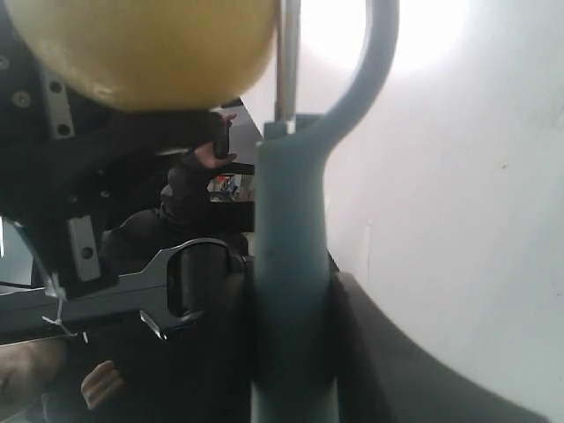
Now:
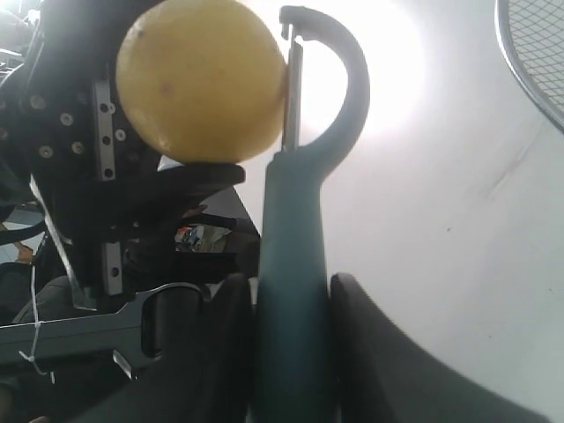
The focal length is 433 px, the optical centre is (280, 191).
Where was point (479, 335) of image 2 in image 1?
[543, 292]
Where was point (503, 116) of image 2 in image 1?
out of view
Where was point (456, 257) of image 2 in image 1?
[514, 200]
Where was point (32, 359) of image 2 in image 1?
[58, 322]
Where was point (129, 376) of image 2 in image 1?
[158, 336]
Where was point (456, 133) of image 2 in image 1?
[512, 46]
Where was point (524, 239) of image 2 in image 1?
out of view
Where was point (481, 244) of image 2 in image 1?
[546, 183]
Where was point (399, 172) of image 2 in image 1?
[441, 101]
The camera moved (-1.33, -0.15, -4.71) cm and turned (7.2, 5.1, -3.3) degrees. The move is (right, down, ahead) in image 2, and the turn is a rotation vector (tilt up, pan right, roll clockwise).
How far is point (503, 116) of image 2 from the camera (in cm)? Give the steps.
Match in image 1: out of view, so can't triangulate
Depth by eye ≈ 31.5 cm
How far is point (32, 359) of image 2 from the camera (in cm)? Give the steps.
Match in image 1: (58, 322)
Lens distortion: small
Corrected for the turn = (58, 322) rotated by (-7.2, -5.1, 3.3) degrees = (-15, 377)
Disparity in x = -15 - 32 = -47 px
Pixels from centre = -15 - 280 = -295 px
Depth = (focal length × move right - pixels from centre × move ahead) / disparity = (433 × (-1.33) - (-295) × (-4.71)) / (-47) = (-575.89 - 1389.45) / (-47) = -1965.34 / (-47) = 41.8 cm
